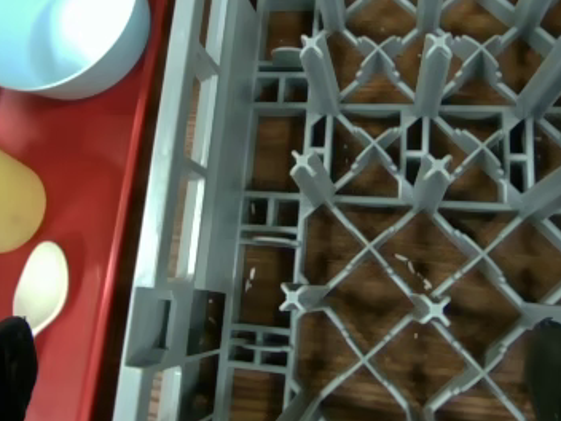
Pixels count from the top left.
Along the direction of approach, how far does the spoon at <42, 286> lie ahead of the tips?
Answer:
Something like 179 millimetres.
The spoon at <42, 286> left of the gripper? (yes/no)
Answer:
Yes
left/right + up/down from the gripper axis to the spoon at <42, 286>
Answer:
It's 146 millimetres to the left and 132 millimetres down in the gripper's frame.
